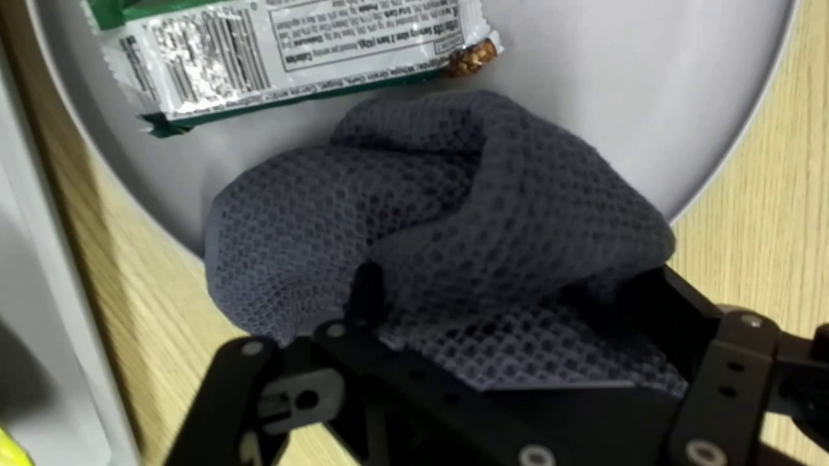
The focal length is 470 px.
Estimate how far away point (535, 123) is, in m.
0.129
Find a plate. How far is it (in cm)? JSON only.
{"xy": [643, 72], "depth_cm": 19.2}
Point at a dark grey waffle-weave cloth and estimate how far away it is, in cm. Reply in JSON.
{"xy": [453, 191], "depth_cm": 14.2}
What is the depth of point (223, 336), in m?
0.241
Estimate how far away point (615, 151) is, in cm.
20.7
